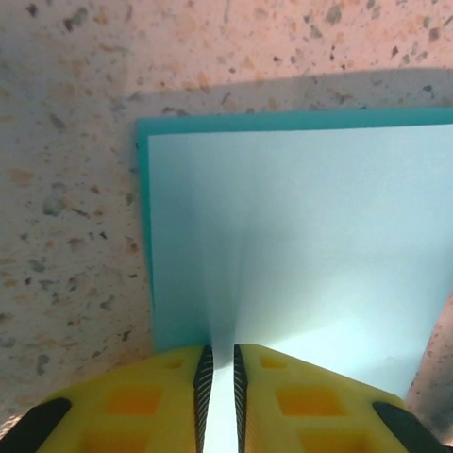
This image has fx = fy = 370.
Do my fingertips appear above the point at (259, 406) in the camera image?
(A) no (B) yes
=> (B) yes
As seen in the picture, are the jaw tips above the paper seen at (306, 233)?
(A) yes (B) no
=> (B) no
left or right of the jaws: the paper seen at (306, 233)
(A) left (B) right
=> (B) right
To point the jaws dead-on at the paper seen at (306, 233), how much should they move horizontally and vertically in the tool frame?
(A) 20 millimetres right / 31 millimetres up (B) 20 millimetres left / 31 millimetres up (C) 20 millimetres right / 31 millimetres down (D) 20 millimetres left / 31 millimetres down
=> (A) 20 millimetres right / 31 millimetres up
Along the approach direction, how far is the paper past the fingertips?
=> 11 millimetres
